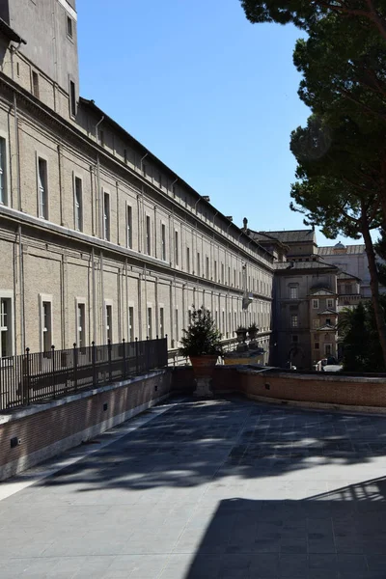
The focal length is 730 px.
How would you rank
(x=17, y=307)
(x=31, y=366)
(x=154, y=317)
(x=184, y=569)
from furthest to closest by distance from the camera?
(x=154, y=317) > (x=17, y=307) > (x=31, y=366) > (x=184, y=569)

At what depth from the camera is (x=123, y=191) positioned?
92.0 ft

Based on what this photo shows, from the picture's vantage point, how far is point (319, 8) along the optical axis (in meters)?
17.2

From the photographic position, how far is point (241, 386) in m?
25.3

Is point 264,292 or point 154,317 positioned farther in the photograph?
point 264,292

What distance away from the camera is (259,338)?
68.9 meters

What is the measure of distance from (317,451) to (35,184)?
10296mm

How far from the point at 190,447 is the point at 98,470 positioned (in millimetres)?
2683

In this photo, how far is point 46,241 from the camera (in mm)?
20031

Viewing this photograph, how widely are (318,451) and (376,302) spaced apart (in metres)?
14.6

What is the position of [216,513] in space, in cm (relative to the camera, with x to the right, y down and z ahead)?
(32, 304, 985)

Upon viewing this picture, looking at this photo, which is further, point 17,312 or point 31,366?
point 17,312

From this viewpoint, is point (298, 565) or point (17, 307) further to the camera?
point (17, 307)

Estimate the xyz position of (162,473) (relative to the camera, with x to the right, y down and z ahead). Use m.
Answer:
(-0.53, 3.21, 12.68)

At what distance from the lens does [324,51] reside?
19328 millimetres

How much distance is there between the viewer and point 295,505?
33.5 feet

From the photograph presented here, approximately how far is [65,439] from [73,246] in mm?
8461

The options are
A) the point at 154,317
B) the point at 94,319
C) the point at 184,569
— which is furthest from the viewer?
the point at 154,317

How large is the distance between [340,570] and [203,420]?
1225 cm

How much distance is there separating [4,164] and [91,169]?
684cm

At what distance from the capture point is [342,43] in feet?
61.2

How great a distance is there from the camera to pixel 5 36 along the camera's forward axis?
17.5 metres

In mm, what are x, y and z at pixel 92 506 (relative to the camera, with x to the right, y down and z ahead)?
(-1466, 3150, 10570)
